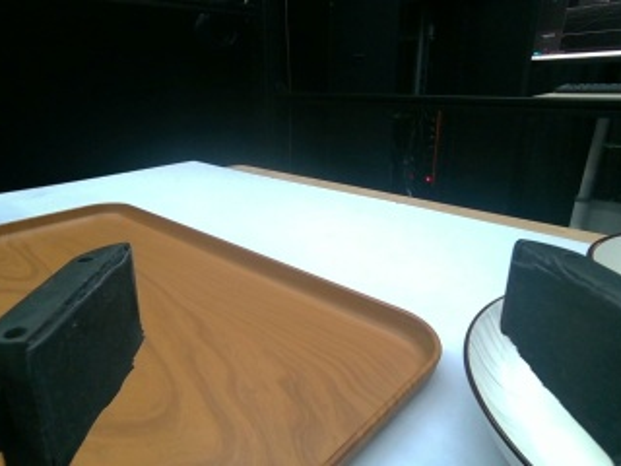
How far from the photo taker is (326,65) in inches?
60.73

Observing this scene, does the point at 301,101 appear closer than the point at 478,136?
Yes

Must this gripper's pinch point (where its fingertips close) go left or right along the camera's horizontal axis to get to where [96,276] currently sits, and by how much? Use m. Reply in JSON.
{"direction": "left", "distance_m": 0.039}

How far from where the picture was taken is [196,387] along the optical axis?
191mm

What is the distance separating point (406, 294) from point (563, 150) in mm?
1607

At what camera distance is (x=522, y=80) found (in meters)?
1.42

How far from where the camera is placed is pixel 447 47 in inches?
75.96

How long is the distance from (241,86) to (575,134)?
3.982ft

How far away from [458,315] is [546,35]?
4.933ft

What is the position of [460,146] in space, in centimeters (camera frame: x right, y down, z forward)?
(63.8, -36.9, 184.8)

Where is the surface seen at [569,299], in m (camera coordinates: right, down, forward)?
(0.047, 0.012, 0.080)

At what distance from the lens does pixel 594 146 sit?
139.5cm

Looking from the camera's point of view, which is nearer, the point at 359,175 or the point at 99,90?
the point at 99,90

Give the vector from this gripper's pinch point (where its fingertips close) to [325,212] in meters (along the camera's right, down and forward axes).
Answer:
(0.014, -0.028, 0.337)

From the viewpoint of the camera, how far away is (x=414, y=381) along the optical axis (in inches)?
7.06

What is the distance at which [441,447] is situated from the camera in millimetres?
168

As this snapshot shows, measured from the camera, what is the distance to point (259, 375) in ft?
0.65

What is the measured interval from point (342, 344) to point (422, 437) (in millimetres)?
63

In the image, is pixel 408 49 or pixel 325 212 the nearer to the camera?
pixel 325 212

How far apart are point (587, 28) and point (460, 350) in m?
1.57

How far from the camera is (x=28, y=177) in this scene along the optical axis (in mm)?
1106

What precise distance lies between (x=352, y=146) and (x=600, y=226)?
88.3 cm

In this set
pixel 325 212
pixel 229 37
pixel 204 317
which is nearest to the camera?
pixel 204 317

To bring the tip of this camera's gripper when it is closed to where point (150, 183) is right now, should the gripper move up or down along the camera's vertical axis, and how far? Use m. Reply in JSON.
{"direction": "up", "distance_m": 0.075}

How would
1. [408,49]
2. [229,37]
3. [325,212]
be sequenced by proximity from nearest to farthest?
[325,212]
[229,37]
[408,49]

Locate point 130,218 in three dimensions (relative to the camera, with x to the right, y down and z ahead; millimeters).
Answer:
(-182, -15, 414)

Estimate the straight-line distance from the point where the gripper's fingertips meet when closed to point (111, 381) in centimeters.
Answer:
5.7
